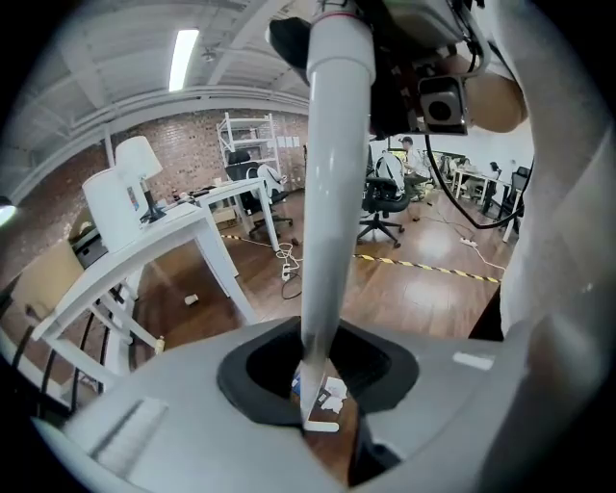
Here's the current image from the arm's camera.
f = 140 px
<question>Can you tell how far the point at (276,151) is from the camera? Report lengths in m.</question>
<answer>Around 2.981 meters</answer>
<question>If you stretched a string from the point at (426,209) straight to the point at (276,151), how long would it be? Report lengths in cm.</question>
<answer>Around 336.6 centimeters</answer>
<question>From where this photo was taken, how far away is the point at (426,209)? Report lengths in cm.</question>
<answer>Around 226.2 centimeters</answer>
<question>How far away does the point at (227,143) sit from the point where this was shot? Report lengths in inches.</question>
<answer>Around 93.9 inches</answer>
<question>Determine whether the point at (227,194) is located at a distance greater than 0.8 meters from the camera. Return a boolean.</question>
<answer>True</answer>
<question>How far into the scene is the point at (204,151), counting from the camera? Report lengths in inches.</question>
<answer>Around 91.5 inches</answer>
